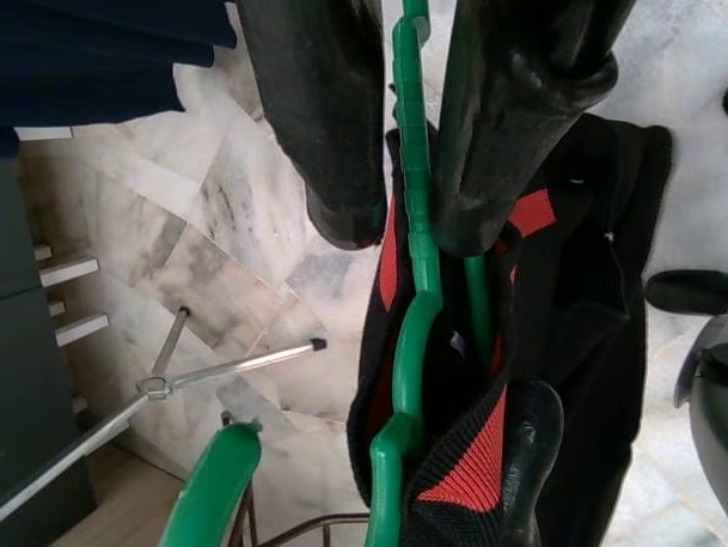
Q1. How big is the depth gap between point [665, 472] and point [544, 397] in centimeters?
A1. I'd say 70.5cm.

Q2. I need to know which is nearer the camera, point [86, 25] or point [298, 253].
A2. Point [86, 25], by the look of it.

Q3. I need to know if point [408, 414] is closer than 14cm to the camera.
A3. yes

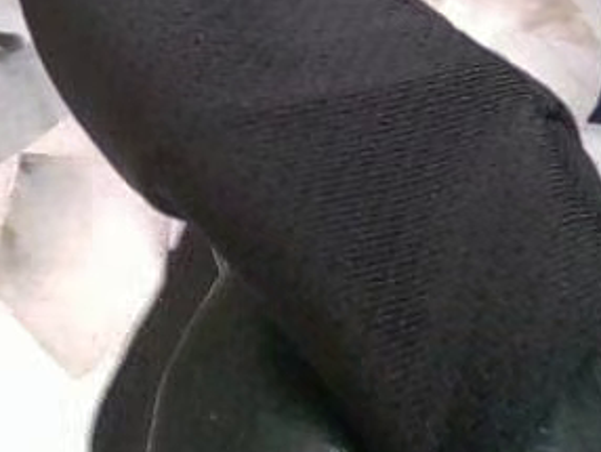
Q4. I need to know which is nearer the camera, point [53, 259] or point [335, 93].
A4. Point [335, 93], by the look of it.

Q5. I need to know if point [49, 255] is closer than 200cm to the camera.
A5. yes

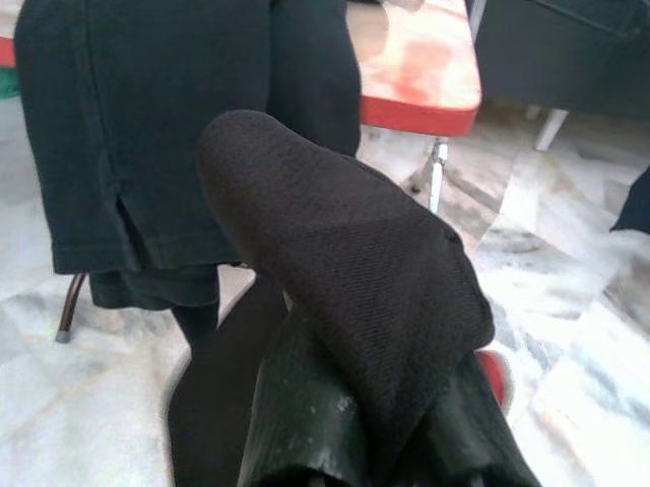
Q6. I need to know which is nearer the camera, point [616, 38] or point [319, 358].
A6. Point [319, 358], by the look of it.

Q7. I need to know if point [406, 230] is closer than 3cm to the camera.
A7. no

